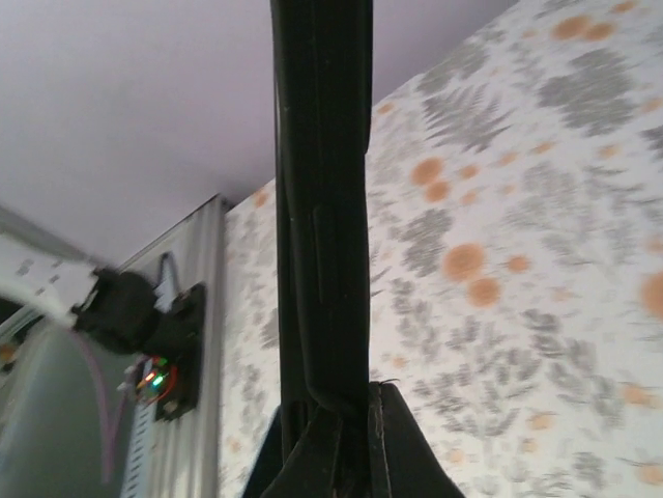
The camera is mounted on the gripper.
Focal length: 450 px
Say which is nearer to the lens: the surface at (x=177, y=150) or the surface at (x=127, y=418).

the surface at (x=127, y=418)

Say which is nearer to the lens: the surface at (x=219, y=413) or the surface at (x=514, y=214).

the surface at (x=514, y=214)

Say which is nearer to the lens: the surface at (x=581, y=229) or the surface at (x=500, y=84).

the surface at (x=581, y=229)

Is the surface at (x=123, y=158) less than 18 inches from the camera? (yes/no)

no

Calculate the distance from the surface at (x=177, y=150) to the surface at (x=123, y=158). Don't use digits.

three inches

